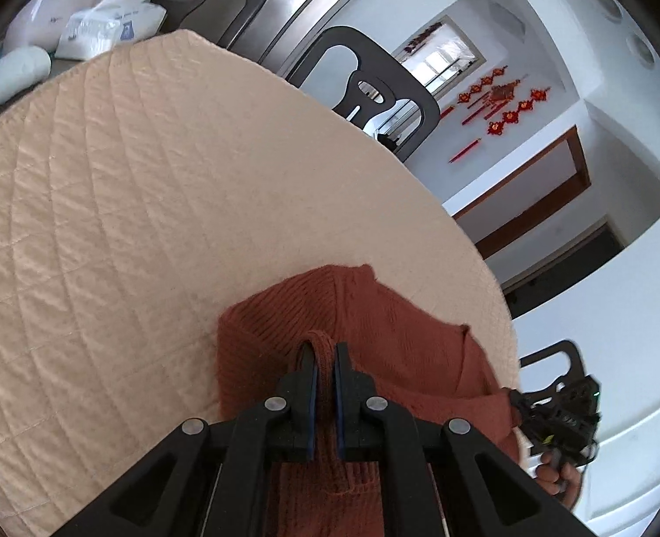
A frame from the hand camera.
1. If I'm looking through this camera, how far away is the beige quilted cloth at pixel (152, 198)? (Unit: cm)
Roughly 13.5 centimetres.
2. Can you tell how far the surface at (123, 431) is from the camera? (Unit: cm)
Roughly 7.1 centimetres.
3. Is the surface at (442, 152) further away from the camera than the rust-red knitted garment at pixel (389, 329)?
yes
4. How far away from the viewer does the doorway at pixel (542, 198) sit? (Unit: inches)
I'd estimate 85.4 inches.
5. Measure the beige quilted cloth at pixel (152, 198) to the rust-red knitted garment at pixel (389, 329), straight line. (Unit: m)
Looks like 0.194 metres.
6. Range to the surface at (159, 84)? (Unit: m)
The camera is 0.184 metres from the surface at (159, 84).
